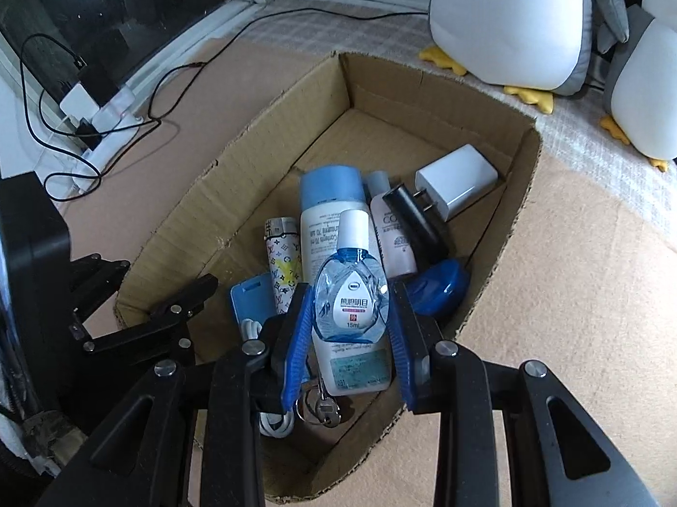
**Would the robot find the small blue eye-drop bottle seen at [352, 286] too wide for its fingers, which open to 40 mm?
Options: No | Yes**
No

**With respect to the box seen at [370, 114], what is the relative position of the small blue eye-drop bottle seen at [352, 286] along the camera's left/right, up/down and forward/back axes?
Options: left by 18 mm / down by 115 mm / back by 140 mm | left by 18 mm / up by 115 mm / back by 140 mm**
left by 18 mm / down by 115 mm / back by 140 mm

